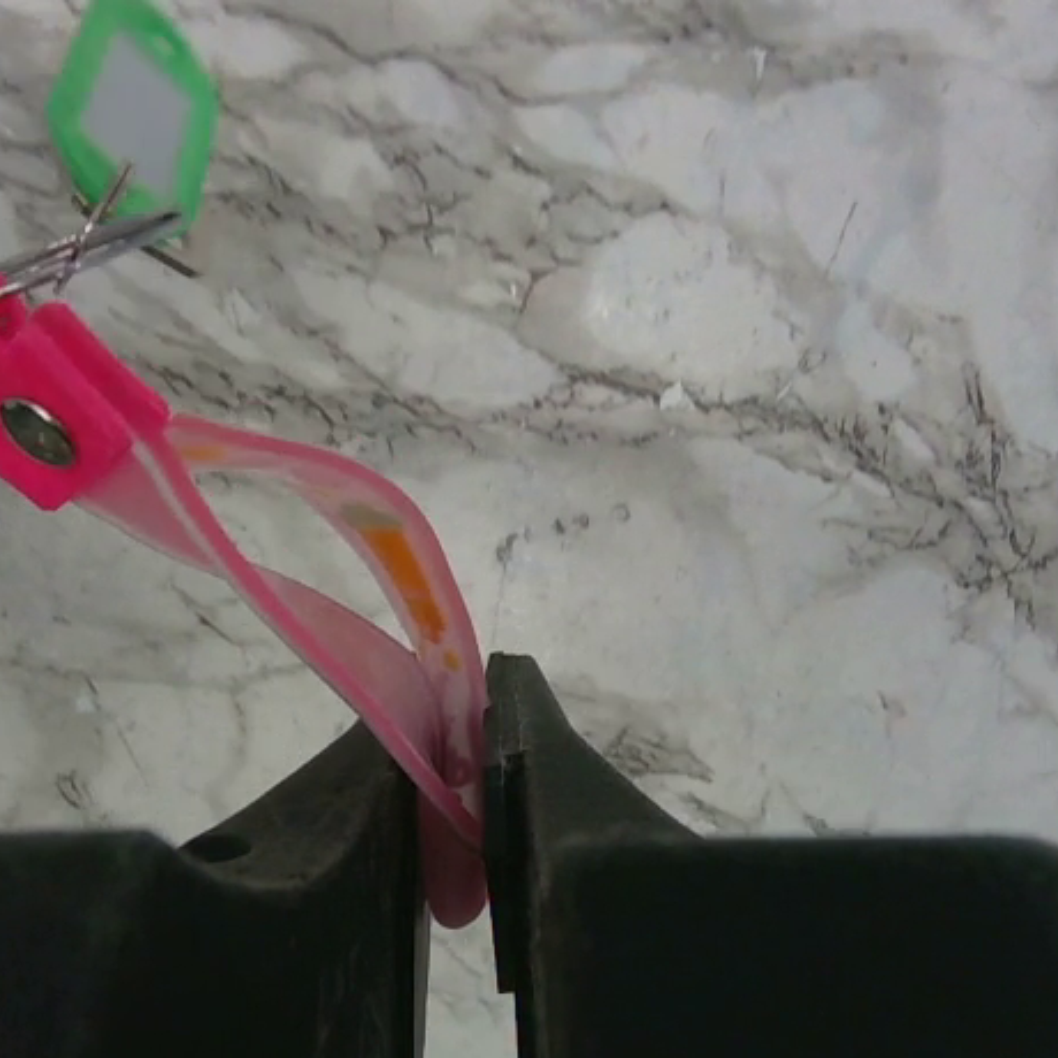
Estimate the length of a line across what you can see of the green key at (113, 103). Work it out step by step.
Physical span: about 3.8 cm
Edge pixels: (52, 92), (214, 123)
Span in the image = sqrt((214 - 52)^2 + (123 - 92)^2) = 165 px
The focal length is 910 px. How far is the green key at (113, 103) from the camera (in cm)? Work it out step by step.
Depth = focal length * physical span / span in the image = 910 * 3.8 / 165 = 21.0 cm
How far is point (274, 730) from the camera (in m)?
0.276
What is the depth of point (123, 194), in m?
0.222
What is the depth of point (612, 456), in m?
0.266
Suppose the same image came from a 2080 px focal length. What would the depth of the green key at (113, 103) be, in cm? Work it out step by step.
Depth = focal length * physical span / span in the image = 2080 * 3.8 / 165 = 47.9 cm
